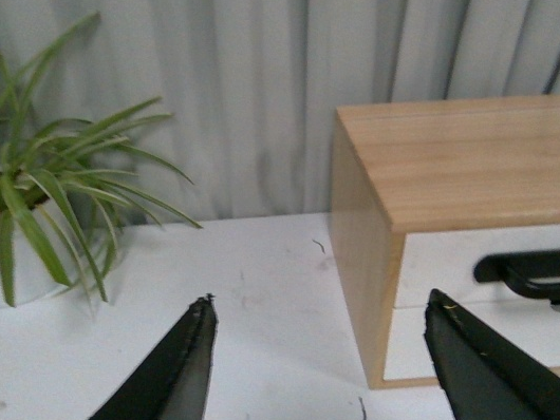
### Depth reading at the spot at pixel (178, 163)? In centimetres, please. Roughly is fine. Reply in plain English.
The spot at pixel (178, 163) sits 63 cm from the camera.

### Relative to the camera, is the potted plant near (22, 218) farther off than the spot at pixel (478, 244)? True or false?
true

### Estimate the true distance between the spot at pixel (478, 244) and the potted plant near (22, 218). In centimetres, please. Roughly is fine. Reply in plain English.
The actual distance between the spot at pixel (478, 244) and the potted plant near (22, 218) is close to 45 cm.

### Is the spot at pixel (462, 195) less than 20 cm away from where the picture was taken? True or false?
false

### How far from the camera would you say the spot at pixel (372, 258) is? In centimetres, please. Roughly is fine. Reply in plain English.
The spot at pixel (372, 258) lies at roughly 38 cm from the camera.

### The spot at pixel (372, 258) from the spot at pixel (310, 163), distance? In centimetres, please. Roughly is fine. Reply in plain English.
The spot at pixel (372, 258) and the spot at pixel (310, 163) are 28 cm apart.

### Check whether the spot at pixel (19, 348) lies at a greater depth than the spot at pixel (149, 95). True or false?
false

